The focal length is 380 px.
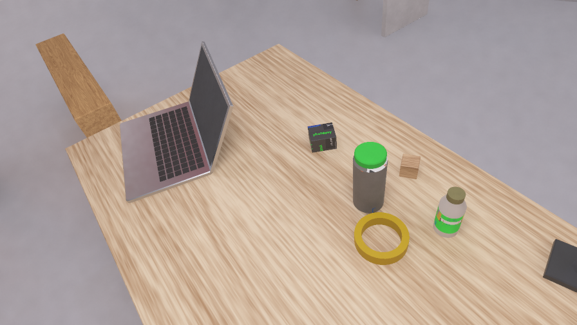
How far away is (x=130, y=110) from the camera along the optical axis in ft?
7.424

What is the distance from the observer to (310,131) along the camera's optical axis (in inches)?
36.41

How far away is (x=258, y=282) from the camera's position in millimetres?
717

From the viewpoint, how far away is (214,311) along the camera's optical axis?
68.9cm

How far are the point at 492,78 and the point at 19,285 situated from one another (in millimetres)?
2443

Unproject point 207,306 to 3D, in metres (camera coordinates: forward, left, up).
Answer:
(0.698, 0.149, -0.265)

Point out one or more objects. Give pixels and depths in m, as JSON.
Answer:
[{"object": "box", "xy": [322, 137], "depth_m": 0.904}, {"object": "laptop", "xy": [177, 137], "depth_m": 1.015}, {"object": "block", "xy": [409, 166], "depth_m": 0.815}]

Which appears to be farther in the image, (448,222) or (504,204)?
(504,204)

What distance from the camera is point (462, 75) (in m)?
2.097

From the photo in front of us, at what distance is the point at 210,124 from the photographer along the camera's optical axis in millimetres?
925

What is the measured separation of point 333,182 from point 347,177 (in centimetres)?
3.4

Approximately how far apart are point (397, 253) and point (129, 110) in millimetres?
2003

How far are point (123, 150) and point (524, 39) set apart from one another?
2.336 meters

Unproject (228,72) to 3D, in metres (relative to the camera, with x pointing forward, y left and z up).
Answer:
(1.221, 0.194, 0.289)

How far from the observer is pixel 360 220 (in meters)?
0.755

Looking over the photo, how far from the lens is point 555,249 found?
26.54 inches

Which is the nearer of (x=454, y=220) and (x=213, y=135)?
(x=454, y=220)

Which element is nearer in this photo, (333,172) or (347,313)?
(347,313)
